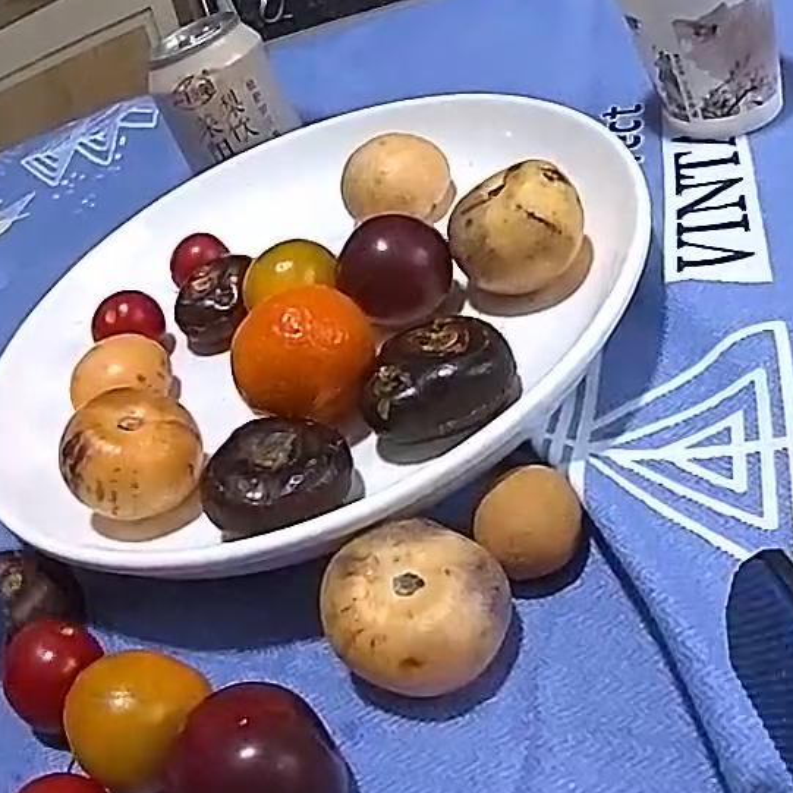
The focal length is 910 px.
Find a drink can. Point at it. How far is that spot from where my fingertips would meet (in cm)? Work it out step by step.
Where the fingertips would meet: at (376, 558), depth ≈ 12.9 cm
Drink can: at (217, 93), depth ≈ 43.5 cm
Ahead = object depth - fingertip depth = 43.5 - 12.9 = 30.6 cm
Right of the fingertips ≈ -7.6 cm
Down from the fingertips ≈ -14.4 cm
Total distance = sqrt(ahead^2 + right^2 + down^2) = sqrt(30.6^2 + (-7.6)^2 + (-14.4)^2) = 34.7 cm
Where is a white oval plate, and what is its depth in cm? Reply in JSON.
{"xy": [27, 437], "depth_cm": 32.1}
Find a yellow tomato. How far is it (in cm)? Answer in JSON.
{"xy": [128, 717], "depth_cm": 19.1}
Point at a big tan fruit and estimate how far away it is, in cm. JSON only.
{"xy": [415, 607], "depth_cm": 19.4}
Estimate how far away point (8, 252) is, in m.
0.559
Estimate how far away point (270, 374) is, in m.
0.265
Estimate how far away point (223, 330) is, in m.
0.340
